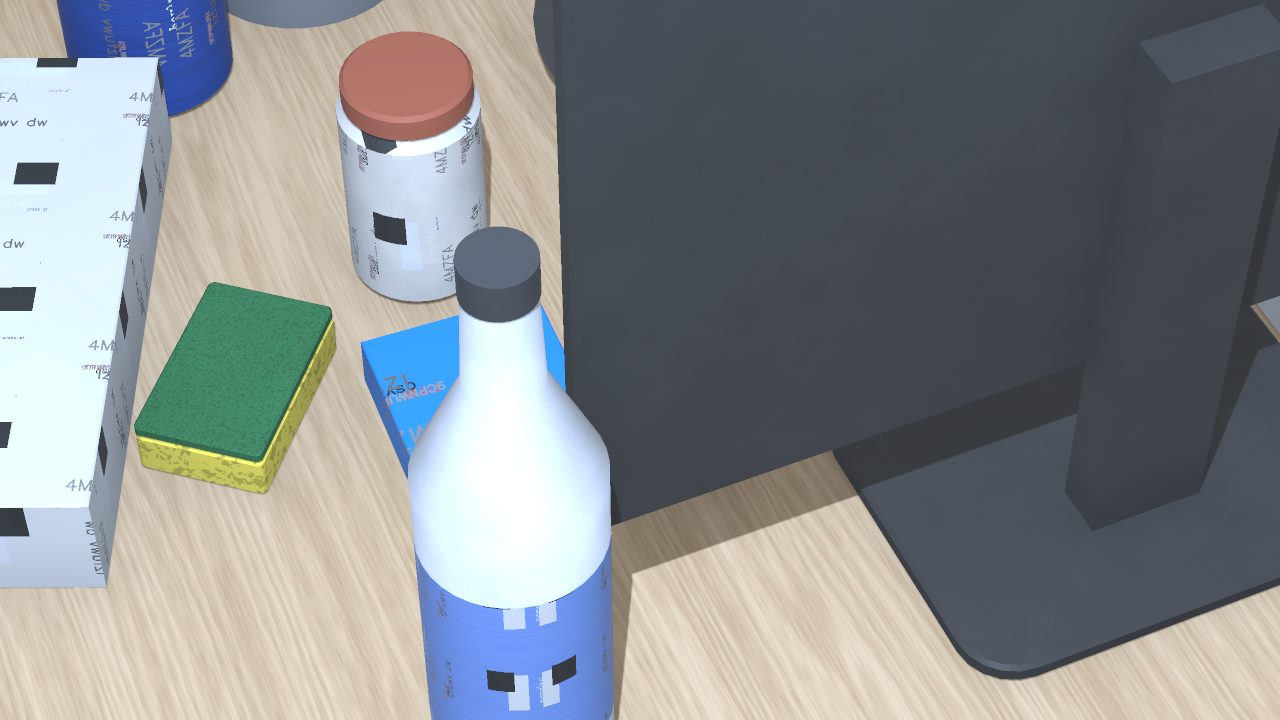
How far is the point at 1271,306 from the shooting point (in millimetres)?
1838

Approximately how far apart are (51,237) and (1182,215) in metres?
0.526

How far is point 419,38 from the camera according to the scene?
1.361 metres

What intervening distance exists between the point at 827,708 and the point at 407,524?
8.28 inches

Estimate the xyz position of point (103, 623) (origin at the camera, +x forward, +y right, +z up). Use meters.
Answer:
(1.291, -0.235, -0.115)

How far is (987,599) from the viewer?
1286 mm

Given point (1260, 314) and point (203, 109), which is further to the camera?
point (203, 109)

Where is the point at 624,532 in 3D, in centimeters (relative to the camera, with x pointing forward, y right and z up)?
(132.4, -0.7, -7.7)

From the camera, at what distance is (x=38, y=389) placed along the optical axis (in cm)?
130.5

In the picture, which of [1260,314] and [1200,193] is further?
[1260,314]

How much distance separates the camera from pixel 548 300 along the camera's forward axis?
1.419 meters

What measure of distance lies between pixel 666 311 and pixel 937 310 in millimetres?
131

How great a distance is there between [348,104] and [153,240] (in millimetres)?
154

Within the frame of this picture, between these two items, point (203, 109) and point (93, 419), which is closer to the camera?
point (93, 419)

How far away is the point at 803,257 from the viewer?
44.66 inches

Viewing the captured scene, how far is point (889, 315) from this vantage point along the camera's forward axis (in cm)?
118.3

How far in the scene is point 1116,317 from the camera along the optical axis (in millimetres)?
1219
